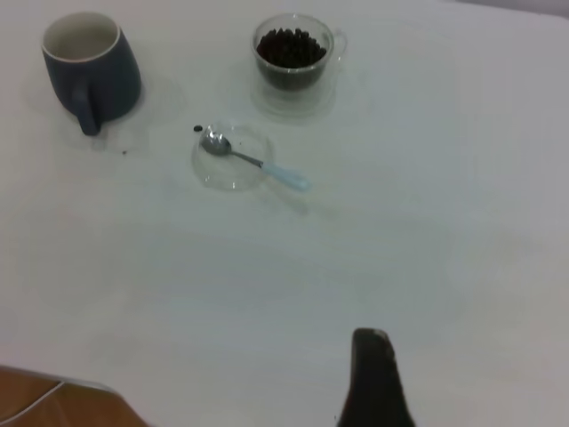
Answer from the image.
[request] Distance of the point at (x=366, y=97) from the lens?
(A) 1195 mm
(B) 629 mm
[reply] (B)
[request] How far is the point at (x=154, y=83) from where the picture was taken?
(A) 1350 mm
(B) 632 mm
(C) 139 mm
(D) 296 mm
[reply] (B)
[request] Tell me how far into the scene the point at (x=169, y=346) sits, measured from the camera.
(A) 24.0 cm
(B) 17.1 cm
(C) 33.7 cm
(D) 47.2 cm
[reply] (D)
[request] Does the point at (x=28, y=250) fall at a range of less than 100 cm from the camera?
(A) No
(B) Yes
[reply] (B)
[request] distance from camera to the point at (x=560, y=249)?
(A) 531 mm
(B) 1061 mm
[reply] (A)
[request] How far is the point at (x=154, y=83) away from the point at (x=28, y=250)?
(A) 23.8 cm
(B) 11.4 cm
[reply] (A)
